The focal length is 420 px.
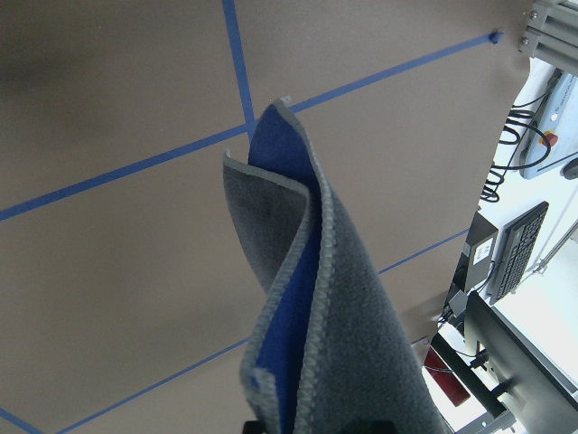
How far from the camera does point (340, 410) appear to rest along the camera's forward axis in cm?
13.6

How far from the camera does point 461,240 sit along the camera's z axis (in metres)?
0.836

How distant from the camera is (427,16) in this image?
17.38 inches

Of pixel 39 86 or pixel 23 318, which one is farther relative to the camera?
pixel 23 318

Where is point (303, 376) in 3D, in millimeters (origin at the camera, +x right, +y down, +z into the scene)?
(5, 52, 139)

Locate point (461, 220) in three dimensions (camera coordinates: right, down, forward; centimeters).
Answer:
(31.9, 0.1, 77.8)

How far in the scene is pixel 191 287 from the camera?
0.546 m

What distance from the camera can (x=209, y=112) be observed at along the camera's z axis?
1.295 feet

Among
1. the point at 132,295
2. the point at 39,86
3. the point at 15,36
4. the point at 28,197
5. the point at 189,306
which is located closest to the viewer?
the point at 15,36

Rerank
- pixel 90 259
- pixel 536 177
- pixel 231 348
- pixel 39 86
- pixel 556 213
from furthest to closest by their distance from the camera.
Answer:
pixel 556 213
pixel 536 177
pixel 231 348
pixel 90 259
pixel 39 86

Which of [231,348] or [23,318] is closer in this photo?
[23,318]

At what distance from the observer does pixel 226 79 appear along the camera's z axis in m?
0.381

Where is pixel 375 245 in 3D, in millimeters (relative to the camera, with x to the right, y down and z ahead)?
(142, 43, 694)

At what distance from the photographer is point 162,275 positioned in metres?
0.505

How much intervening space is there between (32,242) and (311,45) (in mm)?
323

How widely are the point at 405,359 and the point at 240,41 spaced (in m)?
0.308

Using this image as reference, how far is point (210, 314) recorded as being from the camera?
603mm

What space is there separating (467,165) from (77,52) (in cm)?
56.6

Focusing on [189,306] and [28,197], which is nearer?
[28,197]

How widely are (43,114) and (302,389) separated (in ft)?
1.009

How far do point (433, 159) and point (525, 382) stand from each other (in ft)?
2.184

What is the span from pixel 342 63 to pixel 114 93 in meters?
0.223

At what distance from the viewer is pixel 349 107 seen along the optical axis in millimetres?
471
